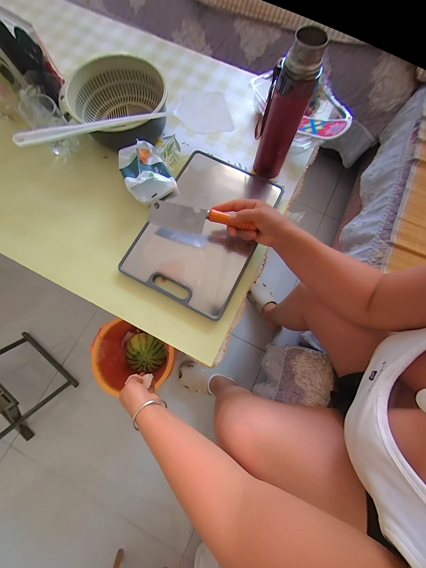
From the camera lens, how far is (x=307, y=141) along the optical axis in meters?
0.416

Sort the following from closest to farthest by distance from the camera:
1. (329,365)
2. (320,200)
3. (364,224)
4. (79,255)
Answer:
(79,255), (329,365), (364,224), (320,200)

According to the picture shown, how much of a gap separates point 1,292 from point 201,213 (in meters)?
1.398

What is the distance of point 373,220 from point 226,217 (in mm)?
568

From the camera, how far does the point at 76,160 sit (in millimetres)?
457

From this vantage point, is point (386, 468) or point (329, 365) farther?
point (329, 365)

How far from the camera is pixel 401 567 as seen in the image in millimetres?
140

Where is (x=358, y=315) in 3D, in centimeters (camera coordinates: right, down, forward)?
(26.0, 5.6, 32.7)

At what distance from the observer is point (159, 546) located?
68.7cm

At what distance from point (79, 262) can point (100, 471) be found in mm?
970

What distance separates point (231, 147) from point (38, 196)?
1.589ft

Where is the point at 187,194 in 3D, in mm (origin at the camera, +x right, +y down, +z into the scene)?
(-61, -218, 444)

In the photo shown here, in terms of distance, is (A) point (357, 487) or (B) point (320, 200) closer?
(A) point (357, 487)

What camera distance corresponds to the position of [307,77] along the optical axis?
0.277 metres

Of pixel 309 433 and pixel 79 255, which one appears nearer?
pixel 309 433

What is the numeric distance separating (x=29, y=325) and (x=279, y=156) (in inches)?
63.13

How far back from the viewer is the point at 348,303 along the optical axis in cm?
32.8

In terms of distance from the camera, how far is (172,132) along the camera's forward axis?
0.481m

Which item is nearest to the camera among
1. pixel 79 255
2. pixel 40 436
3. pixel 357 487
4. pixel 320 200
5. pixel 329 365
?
pixel 357 487

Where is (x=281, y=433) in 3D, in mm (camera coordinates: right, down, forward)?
(126, 275, 336)

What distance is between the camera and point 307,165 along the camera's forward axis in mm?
467

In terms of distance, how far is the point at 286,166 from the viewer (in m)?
0.447

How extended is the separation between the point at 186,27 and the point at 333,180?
3.279 feet
